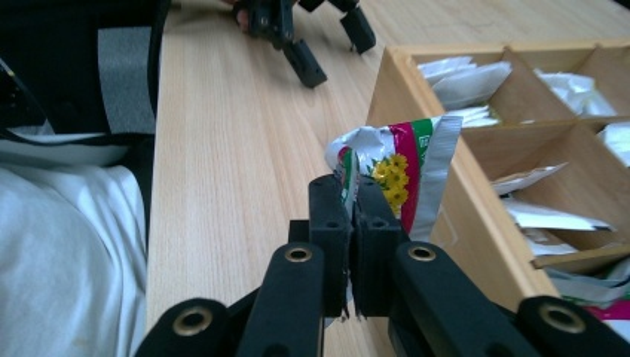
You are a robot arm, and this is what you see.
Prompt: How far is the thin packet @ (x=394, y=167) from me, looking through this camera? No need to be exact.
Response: 11 cm

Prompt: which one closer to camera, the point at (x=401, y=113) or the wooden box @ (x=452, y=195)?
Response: the wooden box @ (x=452, y=195)

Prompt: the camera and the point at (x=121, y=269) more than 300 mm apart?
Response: no

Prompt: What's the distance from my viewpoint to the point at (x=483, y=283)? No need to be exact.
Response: 13 cm

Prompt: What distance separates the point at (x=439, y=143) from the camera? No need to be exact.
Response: 11 cm

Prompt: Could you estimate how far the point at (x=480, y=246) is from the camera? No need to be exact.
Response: 13 cm

